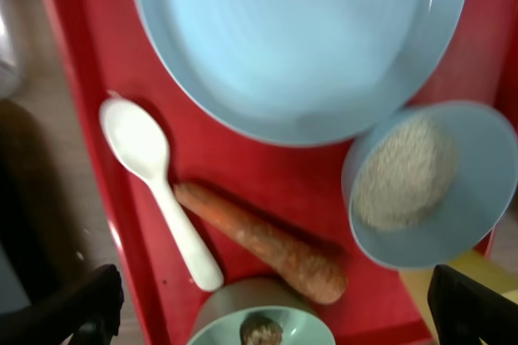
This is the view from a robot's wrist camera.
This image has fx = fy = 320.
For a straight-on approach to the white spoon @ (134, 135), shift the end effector 8.7 centimetres left and 0.3 centimetres up.
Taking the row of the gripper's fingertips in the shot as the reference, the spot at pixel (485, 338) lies below it.
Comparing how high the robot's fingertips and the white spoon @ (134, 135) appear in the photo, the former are lower.
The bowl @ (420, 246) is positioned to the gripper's right.
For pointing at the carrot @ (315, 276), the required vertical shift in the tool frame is down.
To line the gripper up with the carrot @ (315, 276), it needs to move 2.8 centimetres right.
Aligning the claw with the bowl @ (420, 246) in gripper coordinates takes 10.8 centimetres right and 8.9 centimetres down.
